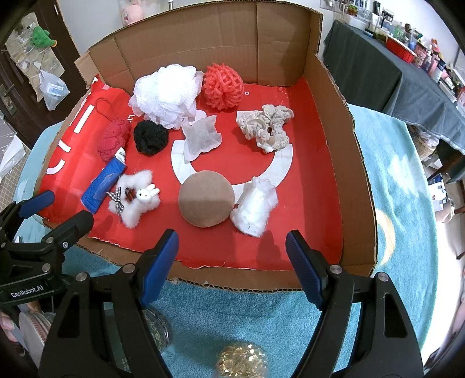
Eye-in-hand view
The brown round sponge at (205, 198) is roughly 2.1 inches across.
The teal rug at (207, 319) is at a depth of 4.9 inches.
